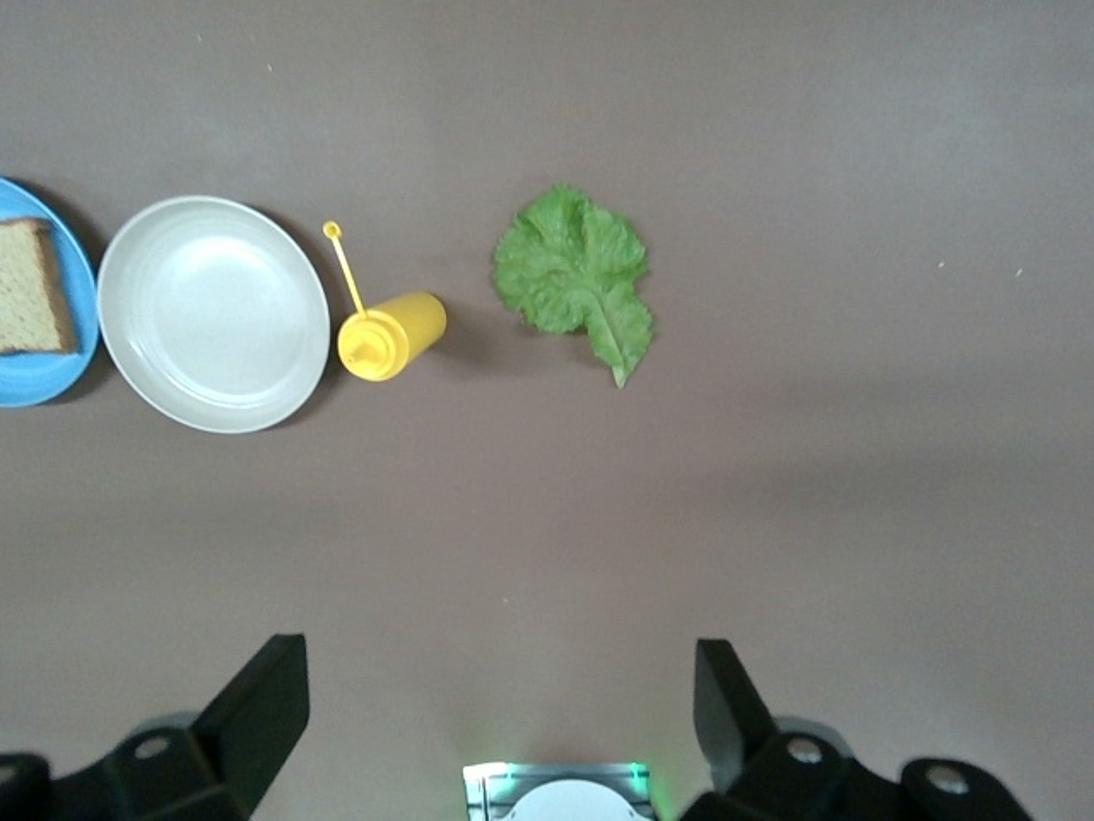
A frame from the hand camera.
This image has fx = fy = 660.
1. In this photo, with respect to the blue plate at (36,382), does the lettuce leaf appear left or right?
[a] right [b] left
[a]
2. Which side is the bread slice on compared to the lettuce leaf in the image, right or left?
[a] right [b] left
[b]
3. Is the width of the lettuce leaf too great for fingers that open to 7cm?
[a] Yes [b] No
[a]
